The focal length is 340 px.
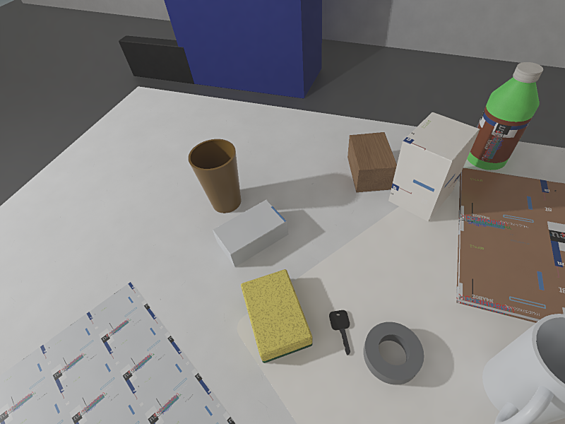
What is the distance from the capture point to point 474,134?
16.74 inches

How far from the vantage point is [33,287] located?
469 millimetres

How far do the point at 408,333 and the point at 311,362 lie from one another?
11.2 cm

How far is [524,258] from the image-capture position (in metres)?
0.425

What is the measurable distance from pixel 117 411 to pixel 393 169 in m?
0.457

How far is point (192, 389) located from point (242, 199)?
27.8 centimetres

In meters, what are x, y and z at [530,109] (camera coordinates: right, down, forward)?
(0.337, -0.139, 0.459)

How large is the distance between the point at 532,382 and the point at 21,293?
593 millimetres

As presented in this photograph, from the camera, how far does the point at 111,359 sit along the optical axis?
0.397 m

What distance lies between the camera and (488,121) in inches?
19.52

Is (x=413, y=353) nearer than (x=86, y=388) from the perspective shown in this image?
Yes

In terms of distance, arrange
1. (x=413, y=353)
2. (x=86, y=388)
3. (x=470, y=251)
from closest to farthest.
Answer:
(x=413, y=353) < (x=86, y=388) < (x=470, y=251)

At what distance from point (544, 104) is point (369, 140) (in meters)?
1.848

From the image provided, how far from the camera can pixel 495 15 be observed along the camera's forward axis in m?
1.974

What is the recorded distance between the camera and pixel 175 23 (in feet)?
6.418

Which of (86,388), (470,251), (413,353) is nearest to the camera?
(413,353)

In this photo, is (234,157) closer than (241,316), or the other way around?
(241,316)

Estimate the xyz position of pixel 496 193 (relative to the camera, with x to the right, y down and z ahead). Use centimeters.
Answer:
(31.2, -2.6, 49.5)

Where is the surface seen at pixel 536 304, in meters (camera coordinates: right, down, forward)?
(0.290, 0.106, 0.386)

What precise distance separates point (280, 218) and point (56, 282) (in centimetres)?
32.5

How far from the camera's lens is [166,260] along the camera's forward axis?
48.1 centimetres

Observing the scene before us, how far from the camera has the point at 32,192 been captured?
59.6cm

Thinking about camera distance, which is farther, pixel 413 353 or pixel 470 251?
pixel 470 251
